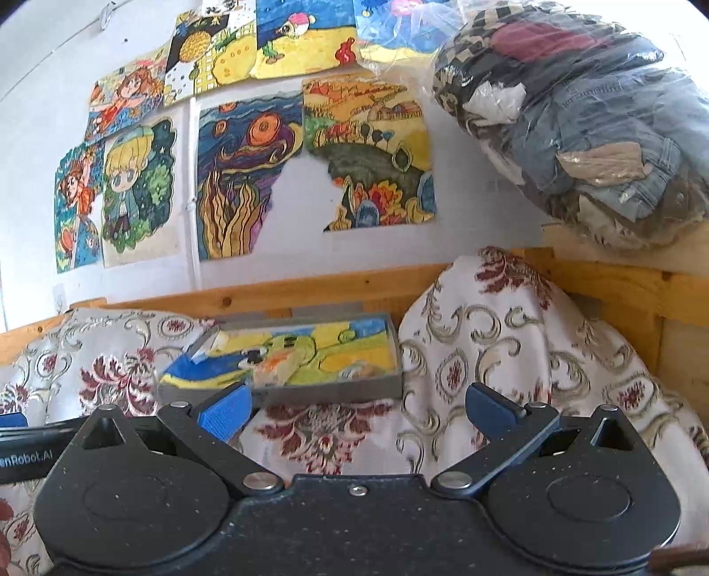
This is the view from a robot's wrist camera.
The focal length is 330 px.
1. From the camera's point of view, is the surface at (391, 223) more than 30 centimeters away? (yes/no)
Yes
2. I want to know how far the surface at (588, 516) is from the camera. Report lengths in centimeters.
Close to 3.8 centimeters.
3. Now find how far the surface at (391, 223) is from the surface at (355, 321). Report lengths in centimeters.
roughly 22.0 centimeters
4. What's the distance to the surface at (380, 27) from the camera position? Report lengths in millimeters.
Roughly 594 millimeters from the viewpoint.
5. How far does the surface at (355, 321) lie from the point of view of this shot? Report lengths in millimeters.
645 millimeters from the camera.
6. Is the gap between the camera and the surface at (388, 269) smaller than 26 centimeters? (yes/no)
No
